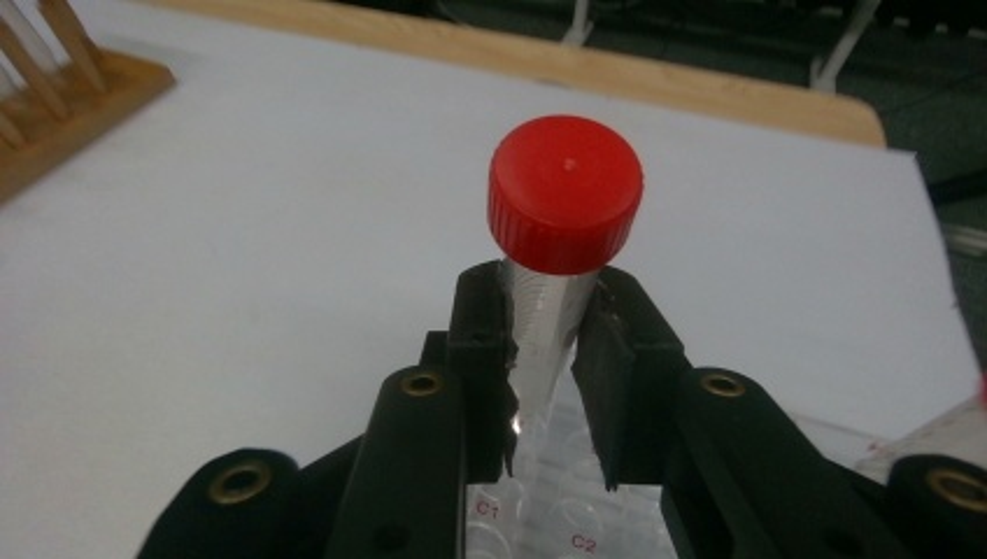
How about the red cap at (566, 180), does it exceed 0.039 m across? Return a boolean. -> False
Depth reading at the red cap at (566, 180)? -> About 0.063 m
